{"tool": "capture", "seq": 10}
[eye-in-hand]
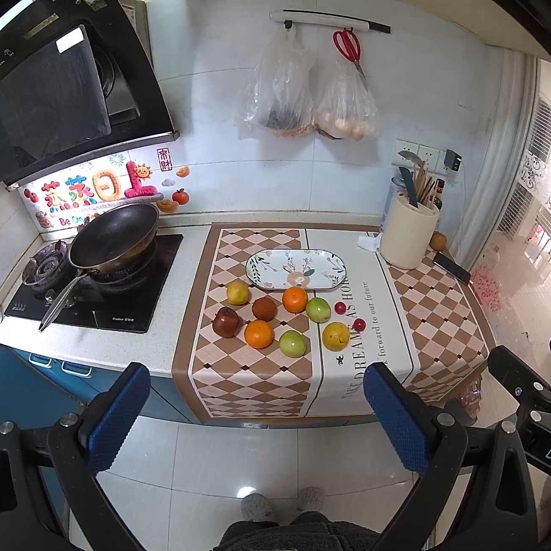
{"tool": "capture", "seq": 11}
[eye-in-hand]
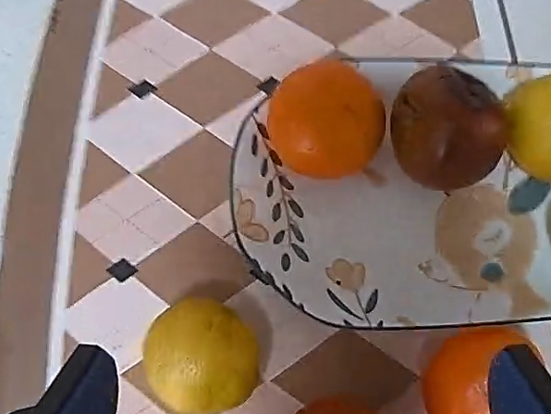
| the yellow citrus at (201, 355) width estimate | 5.8 cm |
